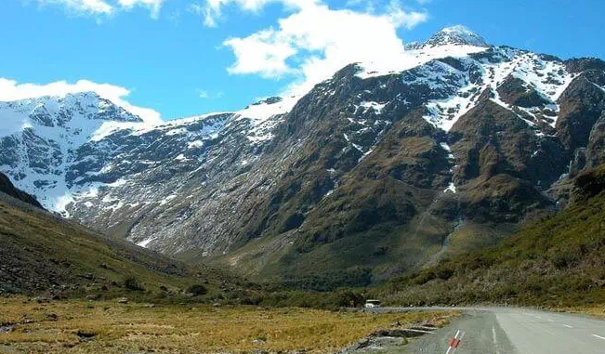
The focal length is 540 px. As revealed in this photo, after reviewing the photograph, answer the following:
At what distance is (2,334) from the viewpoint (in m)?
38.5

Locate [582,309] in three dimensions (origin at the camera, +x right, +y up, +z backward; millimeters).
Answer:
(28555, -13617, -55862)

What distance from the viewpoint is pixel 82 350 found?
31.4m

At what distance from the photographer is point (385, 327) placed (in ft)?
121

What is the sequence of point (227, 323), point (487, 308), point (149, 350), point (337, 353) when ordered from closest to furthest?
point (337, 353) < point (149, 350) < point (227, 323) < point (487, 308)

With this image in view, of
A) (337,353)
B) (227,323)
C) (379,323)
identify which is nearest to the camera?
(337,353)

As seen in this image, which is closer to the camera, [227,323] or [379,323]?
[379,323]

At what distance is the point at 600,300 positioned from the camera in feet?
210

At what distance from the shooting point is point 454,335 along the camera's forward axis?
30144mm

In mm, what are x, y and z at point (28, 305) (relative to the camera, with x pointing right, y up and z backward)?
(-35996, -16866, -69119)

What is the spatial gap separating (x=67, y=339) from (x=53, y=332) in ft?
21.9

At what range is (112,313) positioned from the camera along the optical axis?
6723 cm

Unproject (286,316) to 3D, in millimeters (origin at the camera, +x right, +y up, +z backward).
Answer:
(-2028, -17771, -68161)

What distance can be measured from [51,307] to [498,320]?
54.7 metres

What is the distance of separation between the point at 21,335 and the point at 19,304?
35462 millimetres

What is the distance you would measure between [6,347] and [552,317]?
40.5 m

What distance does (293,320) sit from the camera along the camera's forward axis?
2284 inches

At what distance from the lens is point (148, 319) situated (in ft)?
196

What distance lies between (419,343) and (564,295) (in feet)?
182

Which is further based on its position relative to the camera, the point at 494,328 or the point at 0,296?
the point at 0,296

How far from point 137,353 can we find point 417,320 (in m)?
25.1

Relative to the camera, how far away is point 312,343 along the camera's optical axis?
31.5 meters

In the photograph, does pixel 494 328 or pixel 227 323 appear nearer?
pixel 494 328
